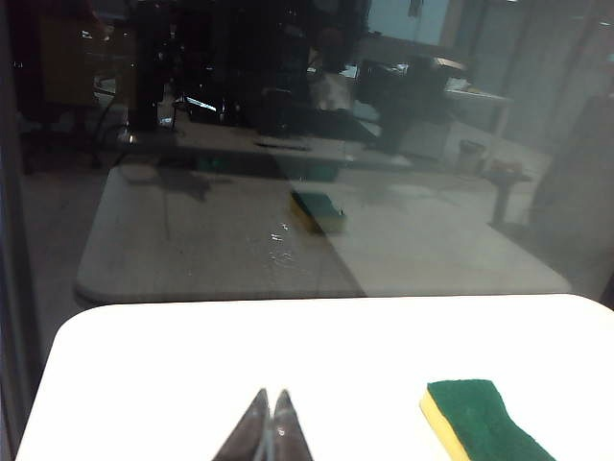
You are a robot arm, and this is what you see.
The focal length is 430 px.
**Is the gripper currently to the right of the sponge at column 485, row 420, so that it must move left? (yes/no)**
No.

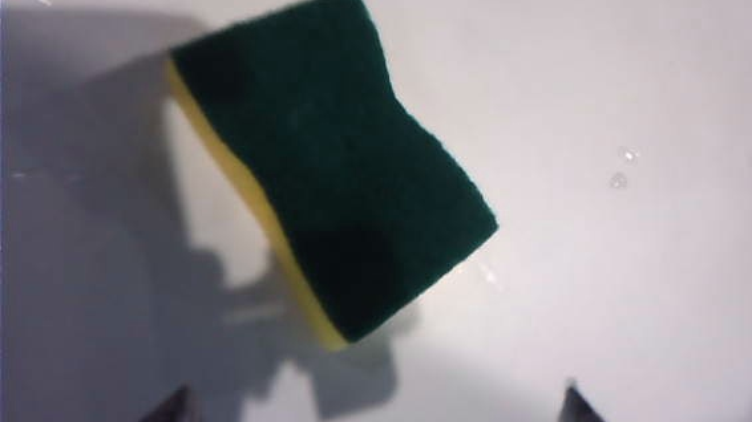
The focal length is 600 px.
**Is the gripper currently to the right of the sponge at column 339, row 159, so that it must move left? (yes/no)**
Yes.

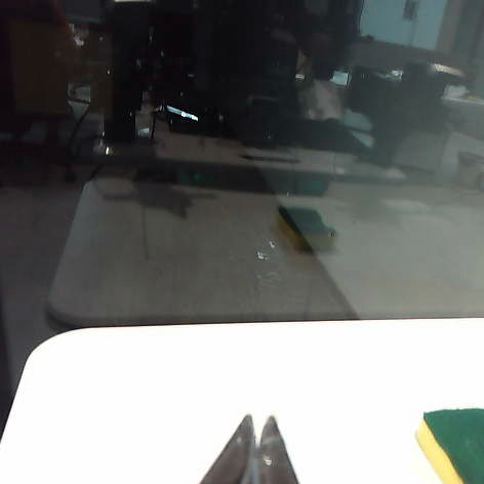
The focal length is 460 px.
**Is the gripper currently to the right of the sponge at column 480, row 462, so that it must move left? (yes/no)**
No.

